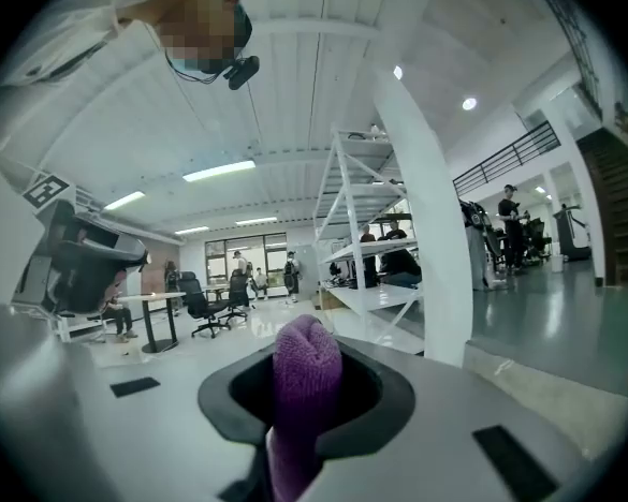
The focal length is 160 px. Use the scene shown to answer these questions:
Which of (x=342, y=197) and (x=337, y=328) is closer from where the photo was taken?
(x=342, y=197)

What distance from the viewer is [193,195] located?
10.326 feet

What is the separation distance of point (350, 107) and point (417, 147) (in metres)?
1.464

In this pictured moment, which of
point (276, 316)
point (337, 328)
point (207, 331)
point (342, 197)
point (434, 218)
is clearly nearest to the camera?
point (434, 218)

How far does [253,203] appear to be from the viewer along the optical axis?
422.7cm

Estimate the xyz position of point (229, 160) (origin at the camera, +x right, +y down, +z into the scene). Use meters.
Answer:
(-1.444, -1.563, 2.391)

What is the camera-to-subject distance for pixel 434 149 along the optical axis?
852 mm

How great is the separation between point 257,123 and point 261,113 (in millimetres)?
188

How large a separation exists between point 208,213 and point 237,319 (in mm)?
3068

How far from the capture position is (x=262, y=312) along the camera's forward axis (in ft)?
12.160

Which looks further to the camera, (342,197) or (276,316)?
(276,316)

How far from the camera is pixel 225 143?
1999mm

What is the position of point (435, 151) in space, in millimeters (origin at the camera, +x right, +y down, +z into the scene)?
(817, -675, 850)

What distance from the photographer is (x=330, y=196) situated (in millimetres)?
2171

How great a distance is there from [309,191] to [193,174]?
2680 mm

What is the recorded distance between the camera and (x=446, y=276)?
79.7 cm

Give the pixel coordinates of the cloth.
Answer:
[303, 392]

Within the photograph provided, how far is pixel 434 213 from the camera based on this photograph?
2.759ft
